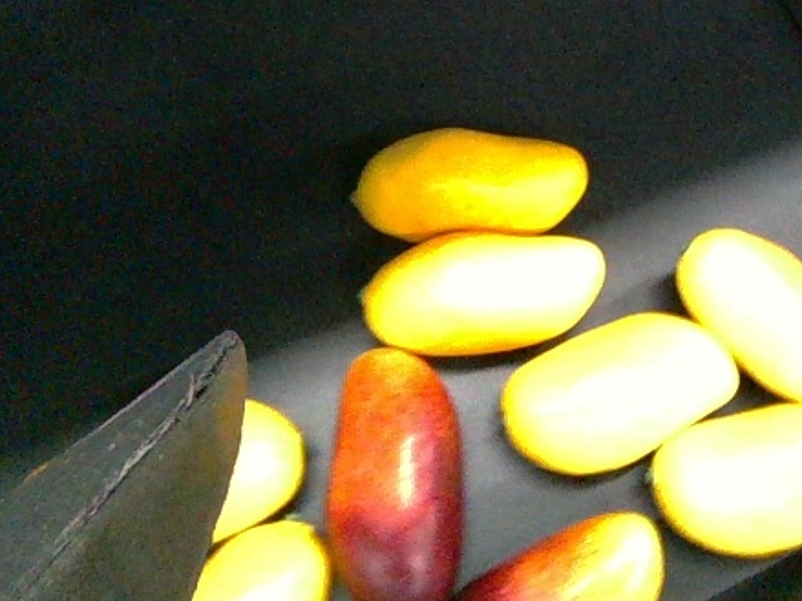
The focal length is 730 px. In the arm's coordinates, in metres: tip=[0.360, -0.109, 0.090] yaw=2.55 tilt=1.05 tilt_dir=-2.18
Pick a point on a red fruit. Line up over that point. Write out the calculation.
Red fruit: at (397, 474)
Where the gripper would land: (472, 544)
Error right in the image ~ -0.033 m
Error up in the image ~ 0.022 m
Image right, in the arm's axes = (cos(yaw), sin(yaw)) = (cos(2.55), sin(2.55)) = (-0.830, 0.558)
Image up, in the arm's axes = (-sin(yaw), cos(yaw)) = (-0.558, -0.830)
Move = error right * image right + error up * image up = -0.033 * (-0.830, 0.558) + 0.022 * (-0.558, -0.830) = (0.015, -0.037) m
Goal = tip + move = (0.360, -0.109) + (0.015, -0.037) = (0.375, -0.146) m
Distance to move = sqrt(0.015**2 + (-0.037)**2) = 0.040 m
Lined up already (within 0.02 m)? 0.040 >= 0.02, so no
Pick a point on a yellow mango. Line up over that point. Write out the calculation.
Yellow mango: at (600, 400)
Where the gripper would land: (472, 544)
Error right in the image ~ 0.056 m
Error up in the image ~ 0.057 m
Image right, in the arm's axes = (cos(yaw), sin(yaw)) = (cos(2.55), sin(2.55)) = (-0.830, 0.558)
Image up, in the arm's axes = (-sin(yaw), cos(yaw)) = (-0.558, -0.830)
Move = error right * image right + error up * image up = 0.056 * (-0.830, 0.558) + 0.057 * (-0.558, -0.830) = (-0.078, -0.016) m
Goal = tip + move = (0.360, -0.109) + (-0.078, -0.016) = (0.282, -0.125) m
Distance to move = sqrt((-0.078)**2 + (-0.016)**2) = 0.080 m
Lined up already (within 0.02 m)? 0.080 >= 0.02, so no
